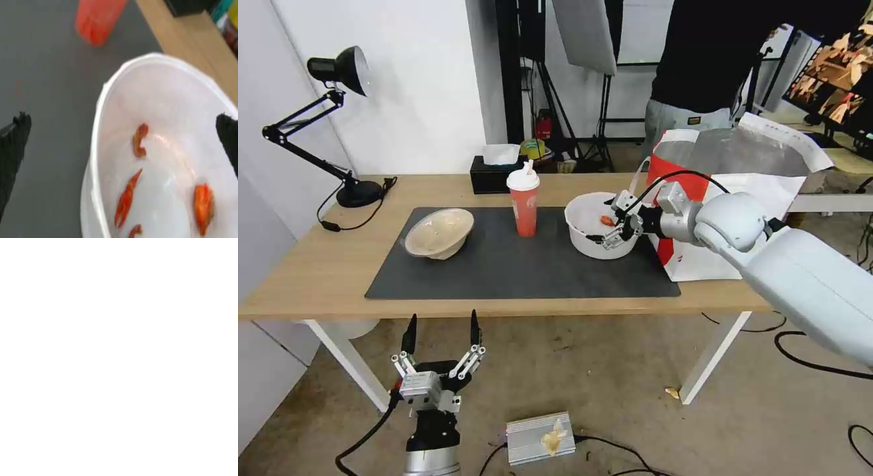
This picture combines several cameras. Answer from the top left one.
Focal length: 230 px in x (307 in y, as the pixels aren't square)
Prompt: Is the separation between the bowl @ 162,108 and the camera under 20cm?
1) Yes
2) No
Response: 2

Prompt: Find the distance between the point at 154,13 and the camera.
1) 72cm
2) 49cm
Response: 2

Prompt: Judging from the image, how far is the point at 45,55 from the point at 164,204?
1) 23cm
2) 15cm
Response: 1

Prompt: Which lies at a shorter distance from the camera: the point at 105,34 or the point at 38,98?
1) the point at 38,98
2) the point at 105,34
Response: 1

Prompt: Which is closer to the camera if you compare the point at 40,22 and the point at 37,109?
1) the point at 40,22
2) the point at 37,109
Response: 2

